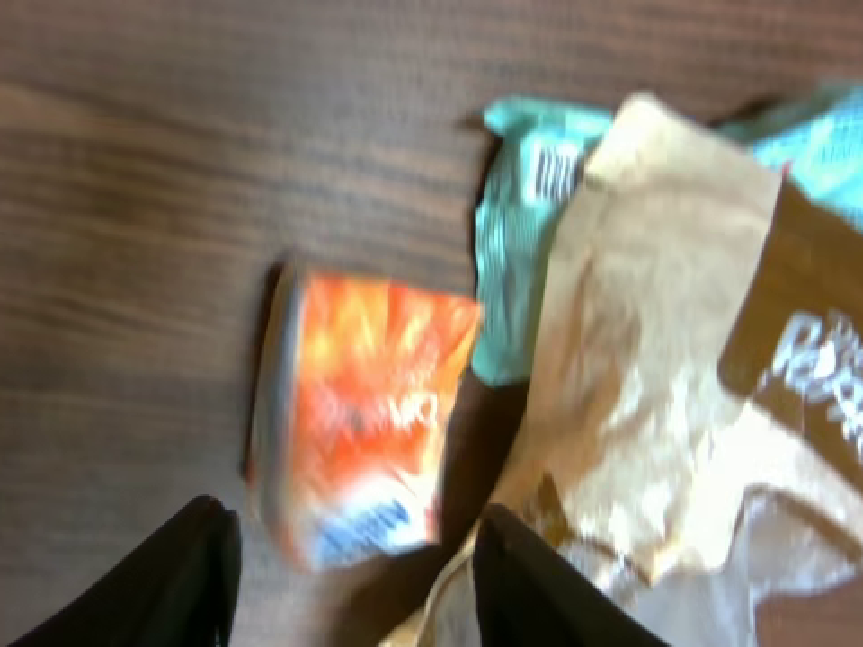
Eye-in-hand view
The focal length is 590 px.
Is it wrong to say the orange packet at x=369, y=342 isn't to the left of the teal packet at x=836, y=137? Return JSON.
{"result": "yes"}

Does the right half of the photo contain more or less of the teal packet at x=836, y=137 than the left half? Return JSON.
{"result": "more"}

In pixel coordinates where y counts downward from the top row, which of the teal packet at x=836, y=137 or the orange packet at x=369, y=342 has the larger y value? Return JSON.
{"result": "the orange packet"}

